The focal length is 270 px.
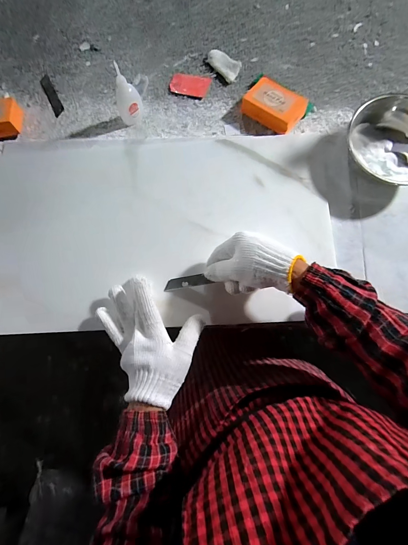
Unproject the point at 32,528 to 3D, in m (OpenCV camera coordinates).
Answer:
(-0.343, 0.510, 0.535)

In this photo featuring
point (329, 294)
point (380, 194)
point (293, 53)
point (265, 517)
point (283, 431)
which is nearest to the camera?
point (265, 517)

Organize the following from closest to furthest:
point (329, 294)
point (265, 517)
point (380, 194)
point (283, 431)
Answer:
point (265, 517) < point (283, 431) < point (329, 294) < point (380, 194)

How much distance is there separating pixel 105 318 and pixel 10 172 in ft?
1.028

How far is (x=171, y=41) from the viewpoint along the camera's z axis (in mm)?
520

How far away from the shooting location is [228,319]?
39.8 cm

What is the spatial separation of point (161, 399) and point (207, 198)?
293mm

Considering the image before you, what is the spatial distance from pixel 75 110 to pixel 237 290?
44.8 centimetres

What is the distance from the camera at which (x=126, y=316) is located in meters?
0.379

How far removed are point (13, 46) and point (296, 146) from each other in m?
0.581

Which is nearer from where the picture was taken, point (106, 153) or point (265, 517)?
point (265, 517)

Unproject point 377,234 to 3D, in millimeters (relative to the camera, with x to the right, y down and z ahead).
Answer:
(272, -59, 420)

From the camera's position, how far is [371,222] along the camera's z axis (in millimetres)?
425

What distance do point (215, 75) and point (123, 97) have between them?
184 millimetres

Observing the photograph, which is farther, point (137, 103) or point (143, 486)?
point (137, 103)

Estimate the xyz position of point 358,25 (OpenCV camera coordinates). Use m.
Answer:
(0.294, -0.469, 0.510)

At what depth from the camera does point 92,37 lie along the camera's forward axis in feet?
1.726

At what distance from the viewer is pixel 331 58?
1.635 feet

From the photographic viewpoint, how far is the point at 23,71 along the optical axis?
51.2cm

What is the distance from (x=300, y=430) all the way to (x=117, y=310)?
269 millimetres

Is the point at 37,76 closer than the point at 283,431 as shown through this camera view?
No

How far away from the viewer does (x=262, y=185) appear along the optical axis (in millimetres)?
428

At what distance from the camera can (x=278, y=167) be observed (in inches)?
17.10
